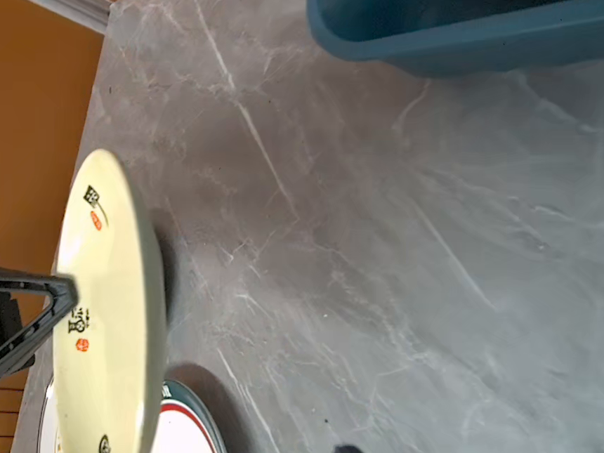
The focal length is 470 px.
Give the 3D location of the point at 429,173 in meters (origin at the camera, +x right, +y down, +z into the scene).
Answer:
(0.063, -0.027, 0.285)

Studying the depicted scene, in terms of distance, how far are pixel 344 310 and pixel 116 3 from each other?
0.632 meters

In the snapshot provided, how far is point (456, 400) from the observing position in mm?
253

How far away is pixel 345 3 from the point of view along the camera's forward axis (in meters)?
0.270

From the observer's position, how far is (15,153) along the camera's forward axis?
663 mm

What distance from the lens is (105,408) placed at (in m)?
0.214

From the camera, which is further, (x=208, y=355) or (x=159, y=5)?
(x=159, y=5)

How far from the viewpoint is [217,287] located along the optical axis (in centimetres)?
38.4

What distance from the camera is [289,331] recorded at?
1.072ft

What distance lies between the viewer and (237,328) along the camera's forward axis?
0.360 meters

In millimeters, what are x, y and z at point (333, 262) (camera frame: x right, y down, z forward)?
(16, 20, 313)

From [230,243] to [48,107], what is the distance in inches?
20.24

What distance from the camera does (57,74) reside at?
70.7 centimetres

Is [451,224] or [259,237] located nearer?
[451,224]

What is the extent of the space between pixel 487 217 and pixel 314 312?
11.0 cm

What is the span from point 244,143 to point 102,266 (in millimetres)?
197

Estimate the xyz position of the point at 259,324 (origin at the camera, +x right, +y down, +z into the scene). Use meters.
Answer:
(-0.032, 0.064, 0.345)

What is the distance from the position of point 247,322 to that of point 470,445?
0.511 ft

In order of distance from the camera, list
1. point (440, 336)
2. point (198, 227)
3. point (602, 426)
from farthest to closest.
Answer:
point (198, 227) > point (440, 336) > point (602, 426)

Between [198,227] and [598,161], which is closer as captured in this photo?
[598,161]

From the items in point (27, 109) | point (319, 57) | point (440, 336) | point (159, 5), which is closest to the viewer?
point (440, 336)

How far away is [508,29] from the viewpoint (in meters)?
0.185

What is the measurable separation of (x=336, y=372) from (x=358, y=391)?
1.6cm
